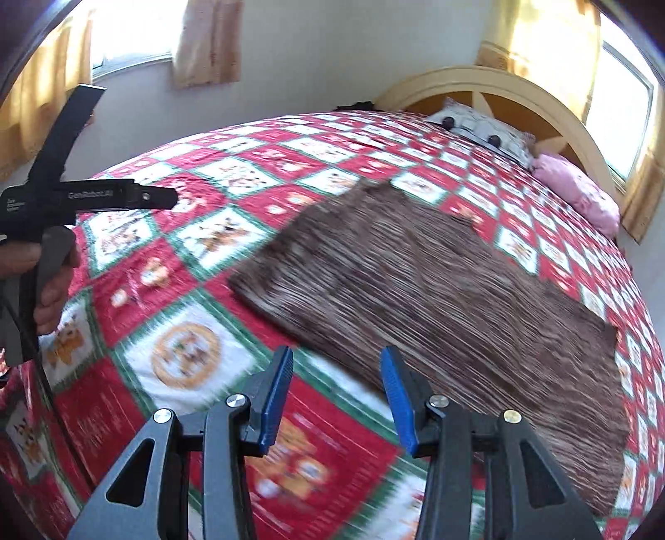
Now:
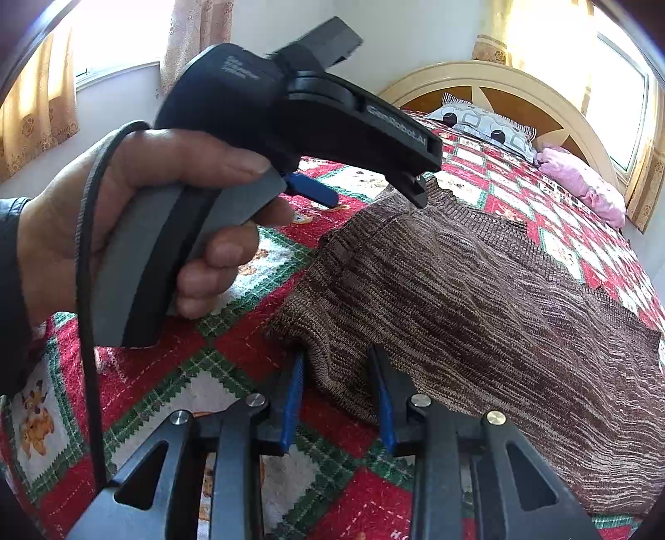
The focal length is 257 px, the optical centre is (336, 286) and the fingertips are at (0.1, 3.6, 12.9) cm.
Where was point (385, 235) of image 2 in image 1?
[324, 222]
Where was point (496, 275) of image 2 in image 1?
[419, 254]
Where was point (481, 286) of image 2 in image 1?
[396, 260]
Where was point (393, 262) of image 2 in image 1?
[326, 240]
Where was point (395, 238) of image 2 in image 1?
[332, 225]
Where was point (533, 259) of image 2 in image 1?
[466, 246]
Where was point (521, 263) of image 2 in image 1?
[452, 248]
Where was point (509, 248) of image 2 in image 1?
[444, 236]
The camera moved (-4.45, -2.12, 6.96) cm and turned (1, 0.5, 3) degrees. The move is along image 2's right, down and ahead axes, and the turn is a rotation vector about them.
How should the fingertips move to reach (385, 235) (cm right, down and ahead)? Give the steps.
Match in image 1: (324, 222)
Lens distortion: small
Without the rotation = (324, 222) rotated by (-1, -0.5, -3) degrees = (319, 227)
Shift in x = 319 − 385 = -66 px
Pixels from centre = 319 − 336 = -17 px
Depth = (focal length × move right − pixels from centre × move ahead) ÷ shift = (257 × (-4.45) − (-17) × 6.96) ÷ (-66) = (-1143.65 − (-118.32)) ÷ (-66) = -1025.33 ÷ (-66) = 15.5 cm
Right of the camera = (x − centre x) × depth ÷ focal length = (385 − 336) × 15.5 ÷ 257 = 3.0 cm
Down from the camera = (y − centre y) × depth ÷ focal length = (235 − 286) × 15.5 ÷ 257 = -3.1 cm
From the fingertips = (right, down, depth) − fingertips = (3.0, -3.1, 15.5) − (0.1, 3.6, 12.9) = (2.9, -6.7, 2.6) cm
Between the fingers? no
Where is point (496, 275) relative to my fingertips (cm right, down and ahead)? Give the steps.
Match in image 1: (419, 254)
Lens distortion: too large to triangulate
Estimated depth ≈ 16.0 cm
Right of the camera ≈ 11.7 cm
Down from the camera ≈ -0.8 cm
From the fingertips = (right, down, depth) − fingertips = (11.7, -0.8, 16.0) − (0.1, 3.6, 12.9) = (11.6, -4.4, 3.1) cm
Between the fingers? no
